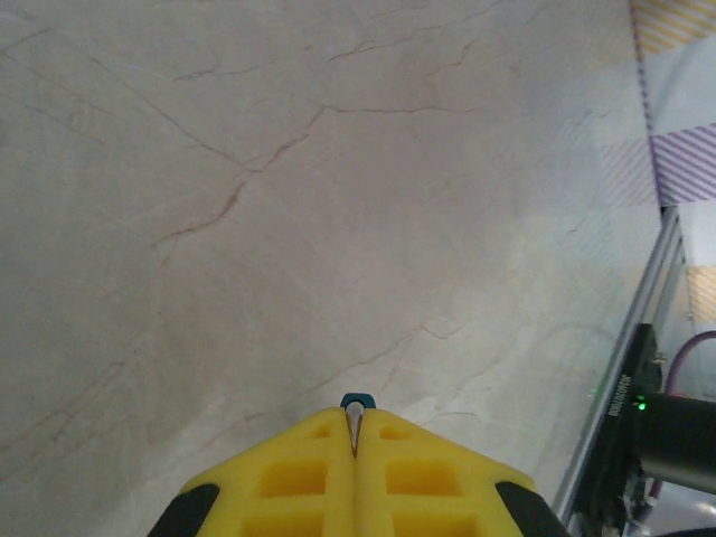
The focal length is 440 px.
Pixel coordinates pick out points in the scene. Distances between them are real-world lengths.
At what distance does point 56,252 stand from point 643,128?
1.607ft

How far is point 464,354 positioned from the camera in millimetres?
189

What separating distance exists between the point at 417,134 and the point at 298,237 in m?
0.07

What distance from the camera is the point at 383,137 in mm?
154

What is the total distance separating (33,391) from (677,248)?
625 millimetres

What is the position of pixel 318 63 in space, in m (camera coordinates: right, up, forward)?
(-0.010, 0.063, 0.134)

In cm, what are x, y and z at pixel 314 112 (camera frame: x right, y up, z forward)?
(-1.1, 4.8, 13.3)

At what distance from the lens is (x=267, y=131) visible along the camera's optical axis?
12.1 centimetres

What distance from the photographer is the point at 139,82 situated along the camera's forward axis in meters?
0.10

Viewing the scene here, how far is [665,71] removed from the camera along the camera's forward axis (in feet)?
1.51

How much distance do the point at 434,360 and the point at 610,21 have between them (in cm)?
33.8

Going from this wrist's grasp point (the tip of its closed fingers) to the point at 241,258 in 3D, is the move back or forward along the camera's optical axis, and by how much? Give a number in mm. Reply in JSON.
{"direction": "forward", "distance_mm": 22}

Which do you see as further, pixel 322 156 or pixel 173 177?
pixel 322 156

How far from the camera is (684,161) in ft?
1.61

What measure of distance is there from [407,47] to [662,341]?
0.45 m

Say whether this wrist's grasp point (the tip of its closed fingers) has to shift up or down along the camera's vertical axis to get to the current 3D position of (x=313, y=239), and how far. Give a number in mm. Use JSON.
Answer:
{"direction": "up", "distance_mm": 44}

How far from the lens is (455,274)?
18.5cm

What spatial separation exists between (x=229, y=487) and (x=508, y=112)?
0.709 feet

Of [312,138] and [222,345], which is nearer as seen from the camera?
[222,345]

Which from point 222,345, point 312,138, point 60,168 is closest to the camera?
point 60,168

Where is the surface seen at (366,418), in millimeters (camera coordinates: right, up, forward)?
(3, -29, 84)

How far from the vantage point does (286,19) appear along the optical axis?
0.13 metres

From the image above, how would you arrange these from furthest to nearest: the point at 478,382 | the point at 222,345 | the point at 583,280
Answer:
the point at 583,280 → the point at 478,382 → the point at 222,345

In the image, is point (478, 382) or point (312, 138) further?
point (478, 382)

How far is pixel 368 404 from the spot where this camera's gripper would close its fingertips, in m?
0.01

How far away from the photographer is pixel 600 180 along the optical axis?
321mm

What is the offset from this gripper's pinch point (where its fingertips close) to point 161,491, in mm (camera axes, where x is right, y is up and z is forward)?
(-44, -15, 7)
